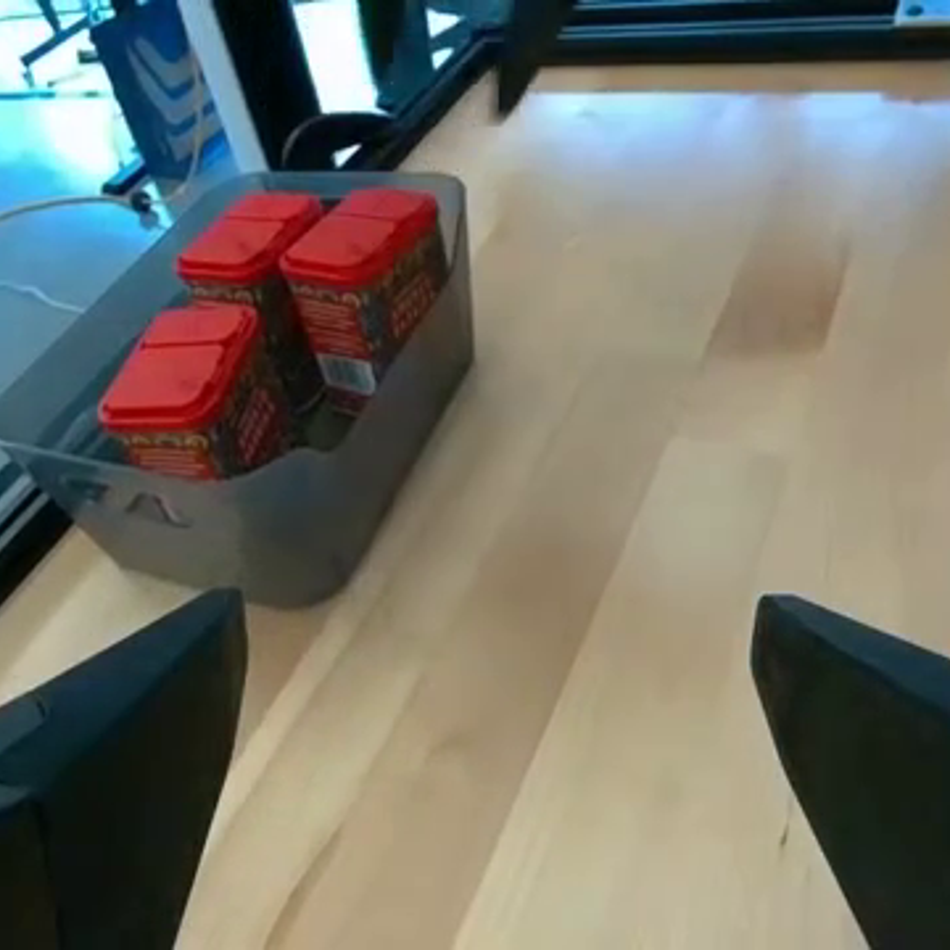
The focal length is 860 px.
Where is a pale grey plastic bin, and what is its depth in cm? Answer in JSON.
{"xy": [267, 531], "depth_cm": 29.8}
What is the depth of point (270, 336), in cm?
38.0
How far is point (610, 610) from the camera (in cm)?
30.7
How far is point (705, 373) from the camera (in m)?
0.380
